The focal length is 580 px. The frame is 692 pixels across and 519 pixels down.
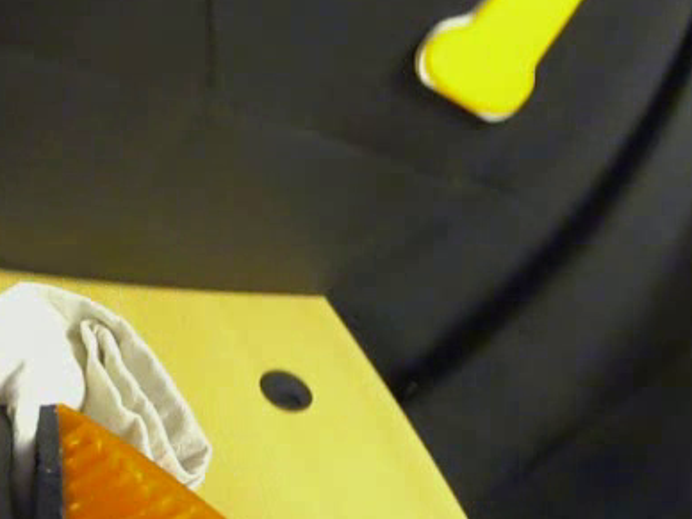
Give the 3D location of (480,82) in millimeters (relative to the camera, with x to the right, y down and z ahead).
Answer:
(111, -133, 404)

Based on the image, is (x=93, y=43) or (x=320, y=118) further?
(x=320, y=118)

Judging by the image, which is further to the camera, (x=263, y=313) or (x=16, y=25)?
(x=263, y=313)

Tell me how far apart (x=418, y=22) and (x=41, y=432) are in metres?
0.32

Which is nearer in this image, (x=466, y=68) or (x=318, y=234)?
(x=466, y=68)

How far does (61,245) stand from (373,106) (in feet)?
0.81

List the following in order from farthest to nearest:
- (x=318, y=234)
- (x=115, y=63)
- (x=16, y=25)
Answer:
(x=318, y=234) → (x=115, y=63) → (x=16, y=25)

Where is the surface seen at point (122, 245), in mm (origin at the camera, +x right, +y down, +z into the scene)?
(-164, -11, 397)

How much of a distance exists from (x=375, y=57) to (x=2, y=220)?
26.9 cm

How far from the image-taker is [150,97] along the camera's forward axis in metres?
0.28

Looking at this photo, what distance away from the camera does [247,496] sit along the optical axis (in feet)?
1.25

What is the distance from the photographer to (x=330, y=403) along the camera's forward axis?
0.52 metres

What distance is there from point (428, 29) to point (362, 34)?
5.1 cm

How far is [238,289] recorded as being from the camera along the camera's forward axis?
54.5cm

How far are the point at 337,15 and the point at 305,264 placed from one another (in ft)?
0.97

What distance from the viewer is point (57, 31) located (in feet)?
0.72

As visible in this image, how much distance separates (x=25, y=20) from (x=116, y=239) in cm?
21.5

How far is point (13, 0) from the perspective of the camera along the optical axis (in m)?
0.19

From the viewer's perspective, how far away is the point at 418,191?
0.51 metres

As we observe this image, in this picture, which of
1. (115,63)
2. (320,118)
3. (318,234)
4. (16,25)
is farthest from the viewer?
(318,234)

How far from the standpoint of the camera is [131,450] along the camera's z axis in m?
0.12

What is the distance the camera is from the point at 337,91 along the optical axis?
13.80 inches

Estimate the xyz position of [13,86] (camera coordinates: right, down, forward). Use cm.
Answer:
(-16.0, -9.8, 23.3)
